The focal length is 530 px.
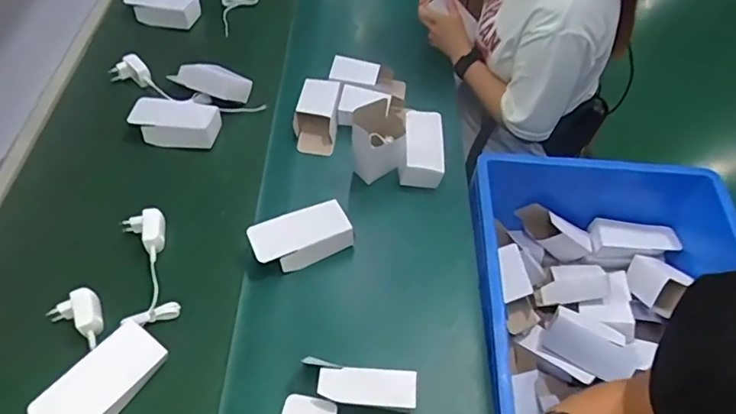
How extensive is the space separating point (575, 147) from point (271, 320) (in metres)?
0.765

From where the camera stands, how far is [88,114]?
1019mm

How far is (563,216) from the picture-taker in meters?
0.987

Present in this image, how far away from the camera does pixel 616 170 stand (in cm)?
89.1

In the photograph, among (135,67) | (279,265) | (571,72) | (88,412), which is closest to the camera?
(88,412)

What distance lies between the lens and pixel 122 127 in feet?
3.293

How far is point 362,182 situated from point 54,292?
671mm

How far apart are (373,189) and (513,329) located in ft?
1.140

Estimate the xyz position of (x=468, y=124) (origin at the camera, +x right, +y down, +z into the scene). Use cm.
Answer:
(22.7, -18.7, 120.4)

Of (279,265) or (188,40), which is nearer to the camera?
(279,265)

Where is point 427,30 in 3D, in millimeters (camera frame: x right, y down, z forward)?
(119, -355, 1076)

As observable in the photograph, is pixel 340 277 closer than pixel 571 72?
Yes

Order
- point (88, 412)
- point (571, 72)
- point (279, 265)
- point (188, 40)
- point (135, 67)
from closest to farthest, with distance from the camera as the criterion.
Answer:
point (88, 412) → point (279, 265) → point (571, 72) → point (135, 67) → point (188, 40)

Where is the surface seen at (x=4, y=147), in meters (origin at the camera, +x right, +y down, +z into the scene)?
(-0.611, -0.101, 0.896)

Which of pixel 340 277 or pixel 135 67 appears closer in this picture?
pixel 340 277

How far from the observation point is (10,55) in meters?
0.921

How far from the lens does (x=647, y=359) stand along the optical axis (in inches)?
34.12

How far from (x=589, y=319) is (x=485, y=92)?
466 mm

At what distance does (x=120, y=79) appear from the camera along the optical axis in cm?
102.7

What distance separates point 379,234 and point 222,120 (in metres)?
0.363

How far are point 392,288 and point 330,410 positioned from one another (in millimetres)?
245

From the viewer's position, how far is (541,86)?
0.945 meters

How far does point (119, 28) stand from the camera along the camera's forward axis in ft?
3.670
